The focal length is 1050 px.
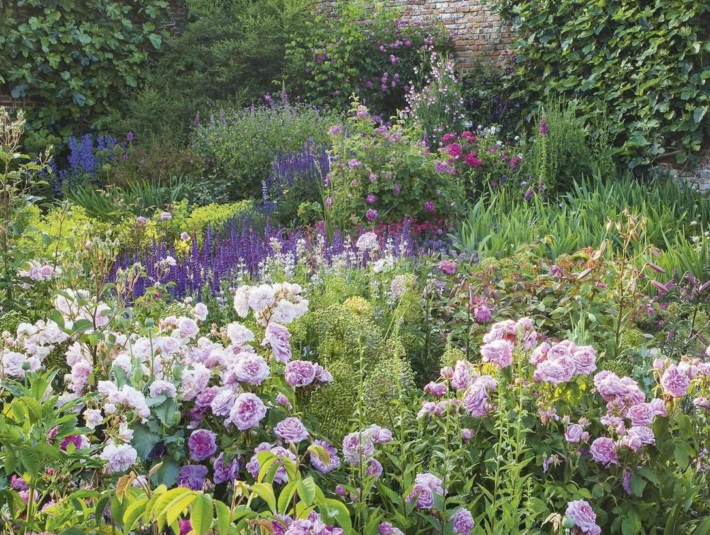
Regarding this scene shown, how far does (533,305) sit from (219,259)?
2005mm

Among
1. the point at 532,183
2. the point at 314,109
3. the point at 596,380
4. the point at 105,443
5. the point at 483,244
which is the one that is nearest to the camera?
the point at 105,443

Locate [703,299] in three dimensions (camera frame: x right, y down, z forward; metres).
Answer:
(2.32, 0.21, 7.04)

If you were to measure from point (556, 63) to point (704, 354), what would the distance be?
7379 mm

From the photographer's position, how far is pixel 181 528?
5.94 ft

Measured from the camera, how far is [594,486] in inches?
120

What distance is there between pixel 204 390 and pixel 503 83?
10.5m

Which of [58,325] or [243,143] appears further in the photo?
[243,143]

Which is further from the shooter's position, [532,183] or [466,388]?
[532,183]

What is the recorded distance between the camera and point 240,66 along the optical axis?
13.5 metres

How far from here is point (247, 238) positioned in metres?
7.07

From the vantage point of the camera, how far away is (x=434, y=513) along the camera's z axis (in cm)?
275

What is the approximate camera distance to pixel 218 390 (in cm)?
267

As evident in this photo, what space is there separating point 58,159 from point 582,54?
6730mm

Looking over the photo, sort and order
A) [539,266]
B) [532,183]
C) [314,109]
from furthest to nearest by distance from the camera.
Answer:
[314,109] → [532,183] → [539,266]

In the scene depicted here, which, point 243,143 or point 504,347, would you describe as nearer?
point 504,347

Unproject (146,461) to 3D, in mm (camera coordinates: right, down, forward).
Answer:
(-541, 501, 2745)

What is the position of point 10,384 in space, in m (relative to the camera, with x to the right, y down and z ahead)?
(-0.79, 0.27, 2.40)

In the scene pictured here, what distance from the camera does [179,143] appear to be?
1228cm

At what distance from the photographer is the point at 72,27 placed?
1317cm

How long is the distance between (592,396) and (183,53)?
11542 millimetres

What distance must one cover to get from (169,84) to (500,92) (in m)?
4.35

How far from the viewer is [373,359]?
389 cm
